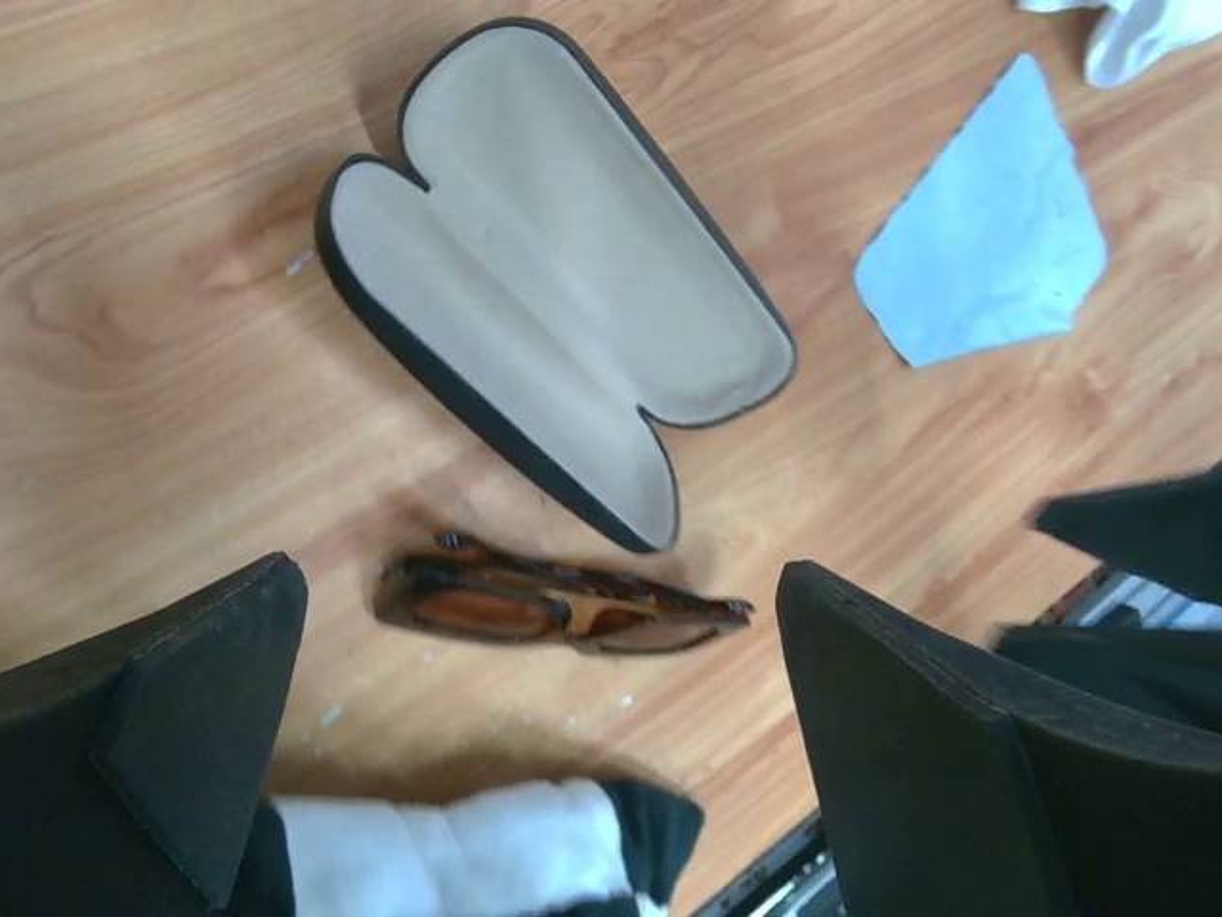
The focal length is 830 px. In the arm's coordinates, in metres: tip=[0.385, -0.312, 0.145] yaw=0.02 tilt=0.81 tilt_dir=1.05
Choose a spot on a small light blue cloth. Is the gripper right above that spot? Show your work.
Small light blue cloth: at (984, 258)
Where the gripper would land: (349, 445)
Offset right in the image ≈ 0.302 m
Offset up in the image ≈ 0.070 m
Image right, in the arm's axes = (cos(yaw), sin(yaw)) = (cos(0.02), sin(0.02)) = (1.000, 0.020)
Image up, in the arm's axes = (-sin(yaw), cos(yaw)) = (-0.020, 1.000)
Move = offset right * image right + offset up * image up = 0.302 * (1.000, 0.020) + 0.070 * (-0.020, 1.000) = (0.301, 0.076) m
Goal = tip + move = (0.385, -0.312) + (0.301, 0.076) = (0.686, -0.236) m
Distance to move = sqrt(0.301^2 + 0.076^2) = 0.310 m
Lined up (within 0.02 m)? 0.310 >= 0.02, so no
